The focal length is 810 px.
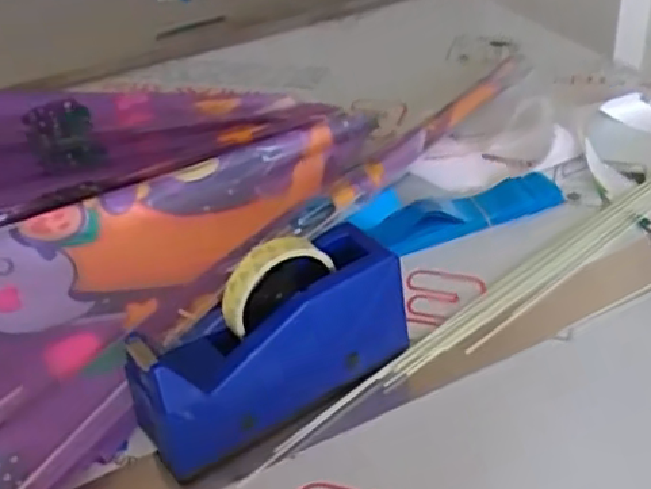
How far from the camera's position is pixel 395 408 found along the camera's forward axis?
0.601 m

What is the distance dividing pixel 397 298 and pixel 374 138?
29.2cm

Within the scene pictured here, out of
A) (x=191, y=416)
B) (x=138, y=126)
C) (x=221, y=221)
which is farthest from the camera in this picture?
(x=138, y=126)

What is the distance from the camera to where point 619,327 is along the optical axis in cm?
64.0

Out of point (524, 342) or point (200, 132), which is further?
point (200, 132)

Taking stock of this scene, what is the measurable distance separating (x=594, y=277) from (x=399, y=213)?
7.50 inches

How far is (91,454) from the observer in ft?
1.908

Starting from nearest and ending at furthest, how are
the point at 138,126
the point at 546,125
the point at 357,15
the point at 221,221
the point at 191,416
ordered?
the point at 191,416, the point at 221,221, the point at 546,125, the point at 138,126, the point at 357,15

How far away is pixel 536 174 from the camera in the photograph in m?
0.798

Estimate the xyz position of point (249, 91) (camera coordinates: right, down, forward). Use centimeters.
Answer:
(-9.2, -18.9, 102.8)

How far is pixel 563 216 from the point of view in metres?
0.765

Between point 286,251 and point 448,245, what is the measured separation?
0.744ft

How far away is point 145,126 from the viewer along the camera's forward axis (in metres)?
0.981

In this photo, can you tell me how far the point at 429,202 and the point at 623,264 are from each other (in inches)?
7.48

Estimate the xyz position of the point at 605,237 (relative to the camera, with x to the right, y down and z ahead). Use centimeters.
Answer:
(25.9, -0.7, 73.5)

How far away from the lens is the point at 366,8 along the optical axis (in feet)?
4.084

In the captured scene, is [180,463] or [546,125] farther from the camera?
[546,125]

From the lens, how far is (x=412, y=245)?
74.8 cm

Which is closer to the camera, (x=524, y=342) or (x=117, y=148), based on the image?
(x=524, y=342)

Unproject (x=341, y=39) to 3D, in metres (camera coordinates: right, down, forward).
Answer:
(0.026, -0.311, 1.258)

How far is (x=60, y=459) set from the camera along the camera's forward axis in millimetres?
567

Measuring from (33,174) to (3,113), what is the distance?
0.163 m

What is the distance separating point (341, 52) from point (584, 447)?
83.2 cm
